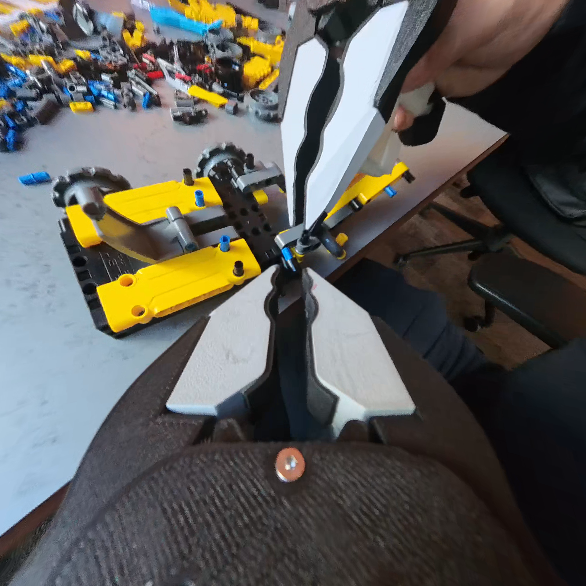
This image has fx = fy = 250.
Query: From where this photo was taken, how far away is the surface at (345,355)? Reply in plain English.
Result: The range from the camera to the surface at (345,355) is 7.9cm.
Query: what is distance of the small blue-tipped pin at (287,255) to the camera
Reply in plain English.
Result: The camera is separated from the small blue-tipped pin at (287,255) by 14.5cm.
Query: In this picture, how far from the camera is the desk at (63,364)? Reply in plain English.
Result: The desk at (63,364) has a depth from the camera of 12.3cm.
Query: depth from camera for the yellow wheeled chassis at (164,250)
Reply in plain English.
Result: The z-distance from the camera to the yellow wheeled chassis at (164,250) is 12.5cm.
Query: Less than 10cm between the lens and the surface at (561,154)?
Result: no
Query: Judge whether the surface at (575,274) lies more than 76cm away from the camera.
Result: yes
